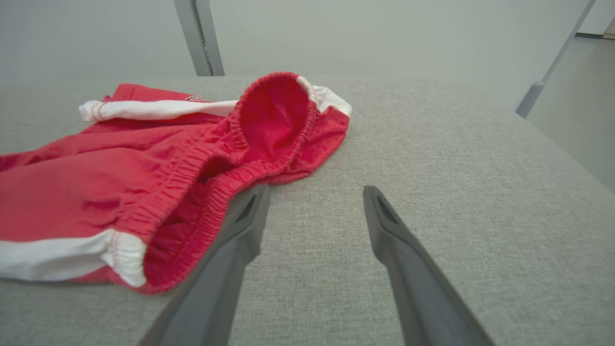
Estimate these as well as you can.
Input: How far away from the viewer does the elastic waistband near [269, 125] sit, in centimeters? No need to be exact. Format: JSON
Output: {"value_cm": 19}
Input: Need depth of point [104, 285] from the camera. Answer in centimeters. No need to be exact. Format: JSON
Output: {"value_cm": 13}
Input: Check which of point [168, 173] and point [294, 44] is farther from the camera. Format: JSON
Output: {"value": "point [294, 44]"}
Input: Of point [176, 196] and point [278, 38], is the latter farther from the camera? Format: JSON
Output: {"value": true}
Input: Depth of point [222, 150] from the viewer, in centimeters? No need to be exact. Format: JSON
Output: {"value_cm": 16}
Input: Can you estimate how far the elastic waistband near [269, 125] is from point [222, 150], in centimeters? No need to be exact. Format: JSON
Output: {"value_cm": 5}
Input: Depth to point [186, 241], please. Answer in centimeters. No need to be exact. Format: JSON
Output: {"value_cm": 14}
